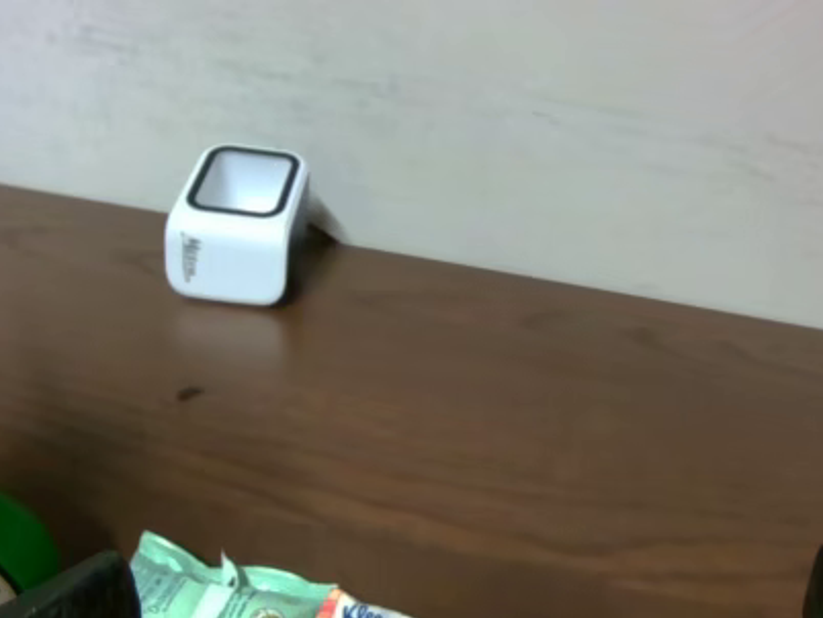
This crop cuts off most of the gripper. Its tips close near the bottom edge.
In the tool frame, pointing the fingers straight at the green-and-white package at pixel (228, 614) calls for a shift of 83 millimeters left and 107 millimeters down.
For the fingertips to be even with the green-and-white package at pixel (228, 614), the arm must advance 104 millimeters.
